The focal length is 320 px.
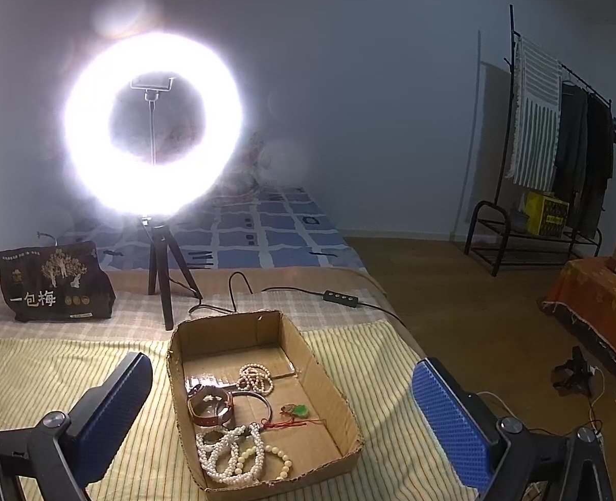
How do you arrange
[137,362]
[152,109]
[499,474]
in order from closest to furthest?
[499,474], [137,362], [152,109]

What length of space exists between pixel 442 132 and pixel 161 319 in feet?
6.445

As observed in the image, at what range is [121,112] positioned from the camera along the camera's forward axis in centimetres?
39.8

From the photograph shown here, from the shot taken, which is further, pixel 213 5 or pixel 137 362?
pixel 213 5

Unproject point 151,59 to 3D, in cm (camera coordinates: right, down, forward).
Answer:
(-22.1, -28.4, 35.7)

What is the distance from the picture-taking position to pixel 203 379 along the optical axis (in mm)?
389

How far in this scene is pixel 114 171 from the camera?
0.416 m

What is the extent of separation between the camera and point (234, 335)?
0.455 metres

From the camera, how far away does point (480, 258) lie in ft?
6.248

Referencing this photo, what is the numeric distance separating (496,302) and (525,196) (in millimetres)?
959

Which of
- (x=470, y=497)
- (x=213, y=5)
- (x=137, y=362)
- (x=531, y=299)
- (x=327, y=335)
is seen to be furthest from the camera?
(x=531, y=299)

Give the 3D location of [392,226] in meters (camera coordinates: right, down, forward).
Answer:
(0.566, -0.161, 2.042)

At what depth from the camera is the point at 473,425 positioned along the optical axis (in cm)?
6.9

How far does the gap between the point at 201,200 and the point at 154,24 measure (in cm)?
112.2

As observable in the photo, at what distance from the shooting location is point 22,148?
1.994 feet

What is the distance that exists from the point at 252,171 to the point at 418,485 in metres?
1.178

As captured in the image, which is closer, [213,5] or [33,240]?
[33,240]

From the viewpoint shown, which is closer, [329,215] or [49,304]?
[49,304]

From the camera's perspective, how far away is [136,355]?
0.094m

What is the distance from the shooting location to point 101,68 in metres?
0.324

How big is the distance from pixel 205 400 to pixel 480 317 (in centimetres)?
129.2

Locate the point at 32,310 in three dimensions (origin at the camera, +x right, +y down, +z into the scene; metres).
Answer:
(-0.516, 0.110, 0.417)

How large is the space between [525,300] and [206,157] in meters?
1.723
